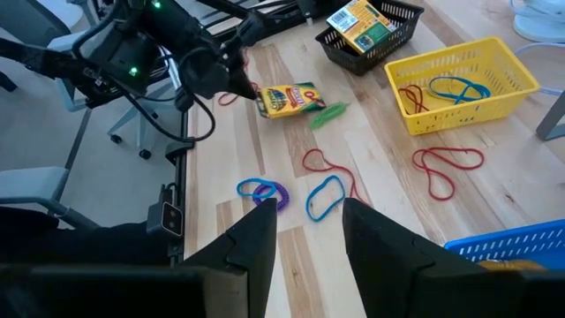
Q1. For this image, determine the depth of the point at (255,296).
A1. Around 7 centimetres.

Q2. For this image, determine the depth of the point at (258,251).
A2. Around 7 centimetres.

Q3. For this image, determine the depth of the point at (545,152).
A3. Around 34 centimetres.

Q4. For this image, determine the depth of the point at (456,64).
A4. Around 42 centimetres.

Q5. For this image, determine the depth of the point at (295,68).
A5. Around 58 centimetres.

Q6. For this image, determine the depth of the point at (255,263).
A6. Around 7 centimetres.

